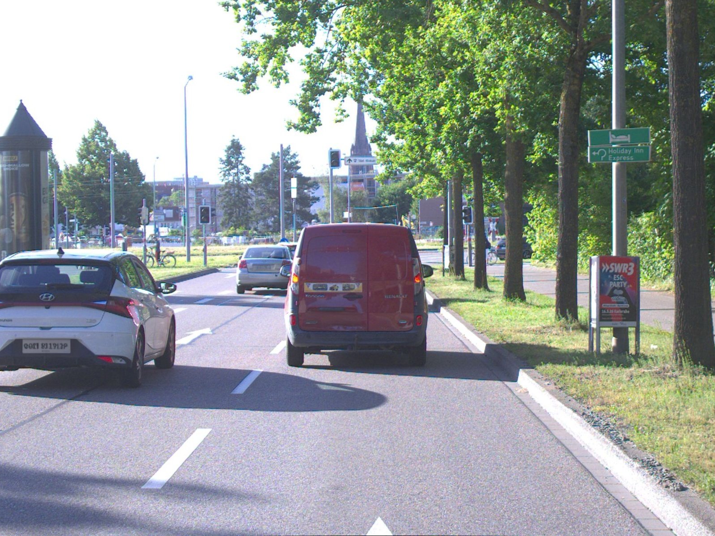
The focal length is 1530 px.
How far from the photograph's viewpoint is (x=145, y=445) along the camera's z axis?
1160cm

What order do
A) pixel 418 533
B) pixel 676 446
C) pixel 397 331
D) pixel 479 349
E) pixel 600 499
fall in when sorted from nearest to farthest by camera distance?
pixel 418 533
pixel 600 499
pixel 676 446
pixel 397 331
pixel 479 349

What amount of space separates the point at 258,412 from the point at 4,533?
5.93 meters

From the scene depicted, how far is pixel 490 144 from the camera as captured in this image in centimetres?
4292

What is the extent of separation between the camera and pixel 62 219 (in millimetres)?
43719

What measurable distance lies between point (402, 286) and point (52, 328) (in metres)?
4.74

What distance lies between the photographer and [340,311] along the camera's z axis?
1803 cm

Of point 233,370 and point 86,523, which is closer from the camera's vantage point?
point 86,523

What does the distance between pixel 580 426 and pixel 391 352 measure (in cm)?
672

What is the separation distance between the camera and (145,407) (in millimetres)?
14245

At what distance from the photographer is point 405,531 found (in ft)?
27.3

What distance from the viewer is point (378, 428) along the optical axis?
41.4ft

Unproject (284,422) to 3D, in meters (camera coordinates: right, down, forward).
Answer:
(-0.62, 1.30, 13.04)

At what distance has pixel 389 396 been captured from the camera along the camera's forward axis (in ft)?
49.4

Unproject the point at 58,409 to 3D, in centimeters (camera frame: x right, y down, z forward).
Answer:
(-273, 128, 1401)

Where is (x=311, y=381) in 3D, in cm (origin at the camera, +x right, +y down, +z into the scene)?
(-52, 125, 1710)

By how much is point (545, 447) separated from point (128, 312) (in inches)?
206

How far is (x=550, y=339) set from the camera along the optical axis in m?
21.8

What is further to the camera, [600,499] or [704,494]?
[600,499]

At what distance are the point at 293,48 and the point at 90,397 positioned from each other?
1815 centimetres

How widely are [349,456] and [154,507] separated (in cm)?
247

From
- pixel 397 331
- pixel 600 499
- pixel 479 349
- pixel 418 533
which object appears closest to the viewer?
pixel 418 533

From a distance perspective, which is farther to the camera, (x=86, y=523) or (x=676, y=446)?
(x=676, y=446)
